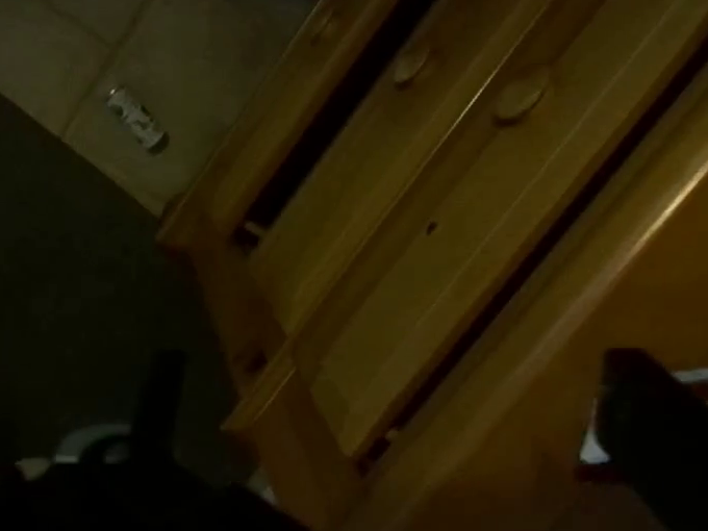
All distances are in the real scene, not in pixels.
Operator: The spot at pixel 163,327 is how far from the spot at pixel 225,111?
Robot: 35.9 cm
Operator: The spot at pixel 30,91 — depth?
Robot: 103.7 cm
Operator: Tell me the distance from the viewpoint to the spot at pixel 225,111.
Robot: 113.0 cm
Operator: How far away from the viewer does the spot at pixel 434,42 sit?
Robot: 74.3 cm
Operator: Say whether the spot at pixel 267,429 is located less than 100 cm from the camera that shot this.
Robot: yes
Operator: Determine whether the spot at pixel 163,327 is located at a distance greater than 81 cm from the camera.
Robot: yes
